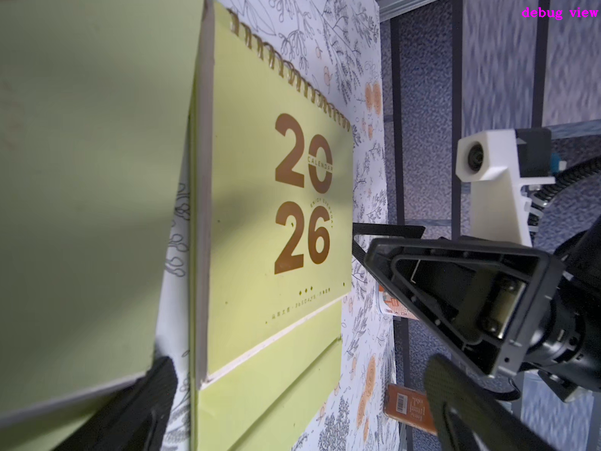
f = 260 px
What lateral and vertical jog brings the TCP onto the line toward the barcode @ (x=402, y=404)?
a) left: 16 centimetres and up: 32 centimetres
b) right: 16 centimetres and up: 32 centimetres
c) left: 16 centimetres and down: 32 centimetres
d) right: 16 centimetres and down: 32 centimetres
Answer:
d
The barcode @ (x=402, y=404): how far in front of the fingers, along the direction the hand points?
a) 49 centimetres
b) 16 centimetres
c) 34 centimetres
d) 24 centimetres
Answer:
b
